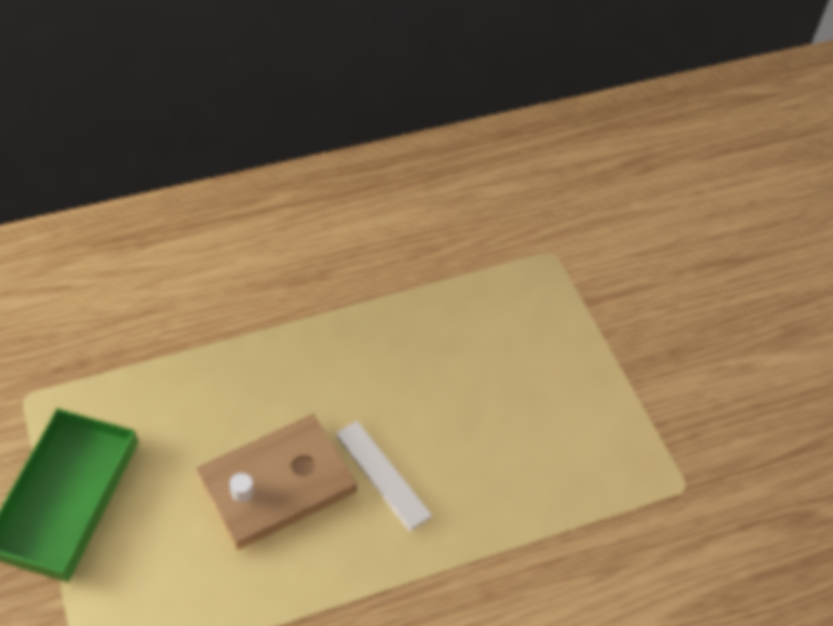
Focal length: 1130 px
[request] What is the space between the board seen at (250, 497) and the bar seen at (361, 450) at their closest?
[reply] 0.8 cm.
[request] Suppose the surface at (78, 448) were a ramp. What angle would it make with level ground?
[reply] 0 degrees.
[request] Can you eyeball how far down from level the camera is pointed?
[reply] 53 degrees.
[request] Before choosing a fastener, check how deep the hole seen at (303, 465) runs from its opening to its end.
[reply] 0.6 cm.
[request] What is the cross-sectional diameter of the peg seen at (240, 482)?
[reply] 1.5 cm.
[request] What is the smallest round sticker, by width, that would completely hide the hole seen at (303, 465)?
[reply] 1.8 cm.
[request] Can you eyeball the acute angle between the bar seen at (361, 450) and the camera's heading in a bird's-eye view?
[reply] 38 degrees.
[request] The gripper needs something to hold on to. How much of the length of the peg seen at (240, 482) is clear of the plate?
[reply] 1.5 cm.
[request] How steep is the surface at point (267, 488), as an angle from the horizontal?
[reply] 0 degrees.
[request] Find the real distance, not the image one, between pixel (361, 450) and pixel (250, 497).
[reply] 9.0 cm.
